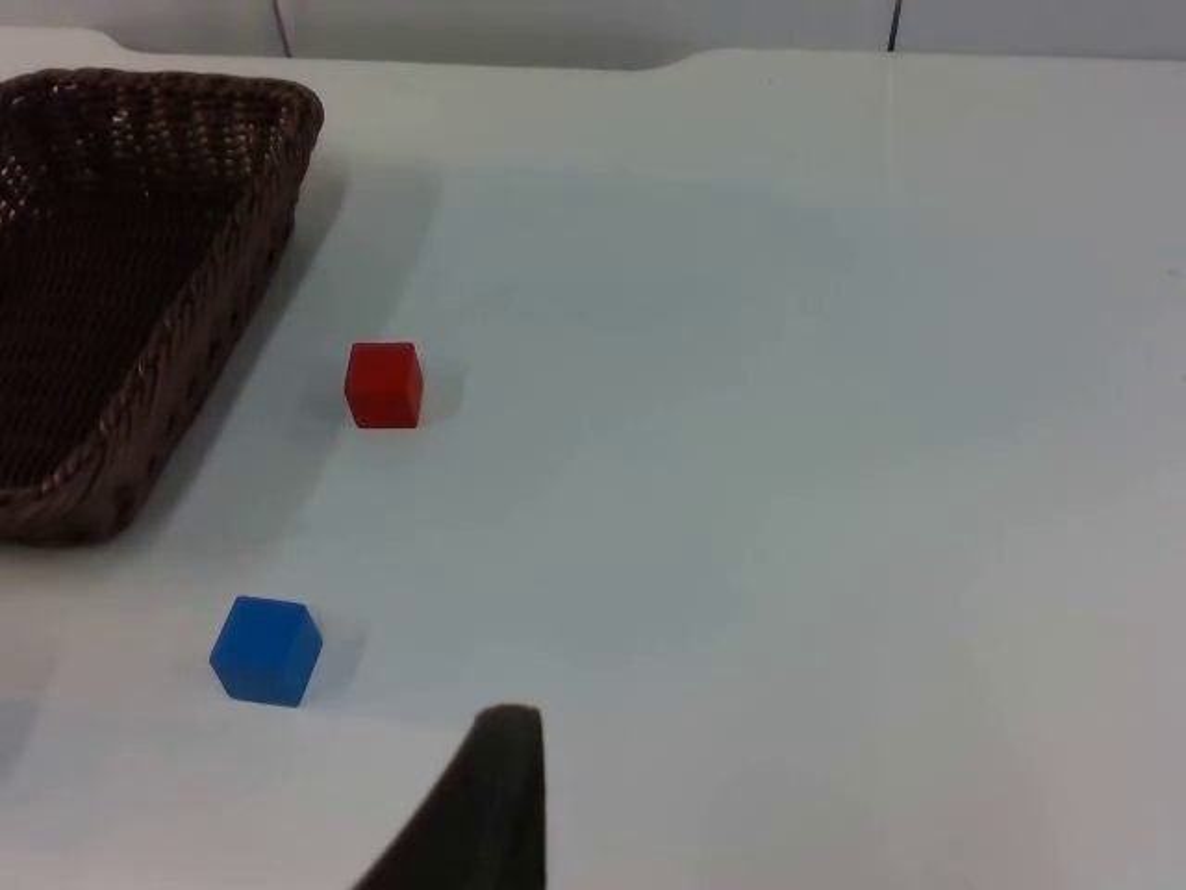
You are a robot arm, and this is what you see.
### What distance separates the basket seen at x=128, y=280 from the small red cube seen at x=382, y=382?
17.6 centimeters

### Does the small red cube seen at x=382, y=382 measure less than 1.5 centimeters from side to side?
No

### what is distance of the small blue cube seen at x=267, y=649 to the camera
42.4 centimeters

